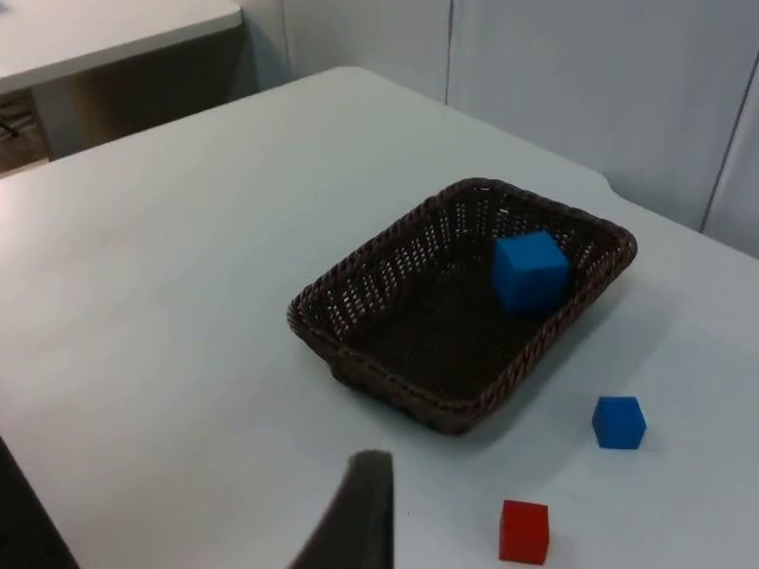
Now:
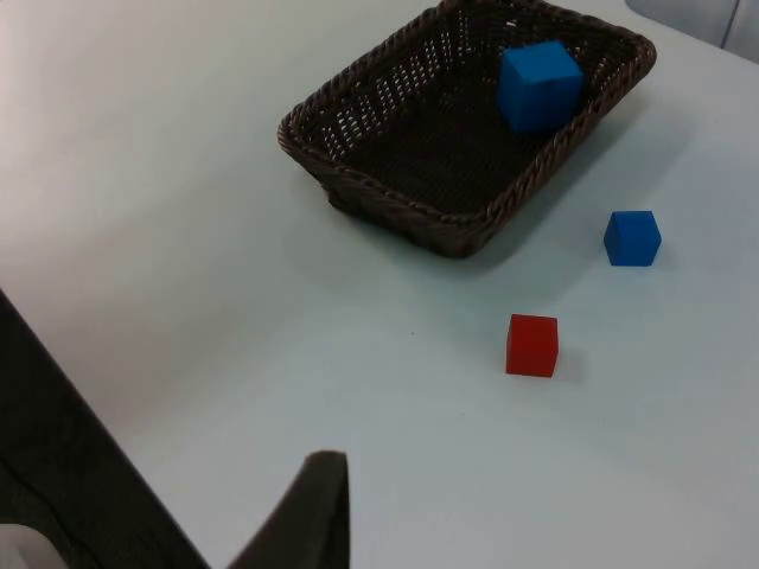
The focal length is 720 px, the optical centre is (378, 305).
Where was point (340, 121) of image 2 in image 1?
[346, 299]
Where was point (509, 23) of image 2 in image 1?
[502, 210]
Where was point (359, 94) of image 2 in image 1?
[364, 274]
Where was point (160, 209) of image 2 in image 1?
[173, 377]
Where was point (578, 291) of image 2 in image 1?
[568, 473]
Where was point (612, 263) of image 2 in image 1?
[601, 446]
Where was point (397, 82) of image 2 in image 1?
[399, 262]
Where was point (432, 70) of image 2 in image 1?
[431, 250]
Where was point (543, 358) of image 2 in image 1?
[535, 548]
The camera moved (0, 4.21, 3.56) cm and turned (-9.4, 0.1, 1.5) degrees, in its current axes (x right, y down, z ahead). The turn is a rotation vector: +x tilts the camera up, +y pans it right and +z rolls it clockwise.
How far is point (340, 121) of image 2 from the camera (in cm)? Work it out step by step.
Match in image 1: (346, 299)
Lens distortion: small
With the camera's turn undone = (346, 299) rotated by (9.4, -0.1, -1.5) degrees = (343, 181)
Disparity in y = 181 − 121 = 60 px
Pixels from centre = 181 − 305 = -124 px
Depth = (focal length × move down − pixels from centre × move ahead) / disparity = (720 × 4.21 − (-124) × 3.56) / 60 = (3031.2 − (-441.44)) / 60 = 3472.64 / 60 = 57.9 cm
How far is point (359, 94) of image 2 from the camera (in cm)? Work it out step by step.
Match in image 1: (364, 274)
Lens distortion: small
With the camera's turn undone = (364, 274) rotated by (9.4, -0.1, -1.5) degrees = (360, 154)
Disparity in y = 154 − 94 = 60 px
Pixels from centre = 154 − 305 = -151 px
Depth = (focal length × move down − pixels from centre × move ahead) / disparity = (720 × 4.21 − (-151) × 3.56) / 60 = (3031.2 − (-537.56)) / 60 = 3568.76 / 60 = 59.5 cm
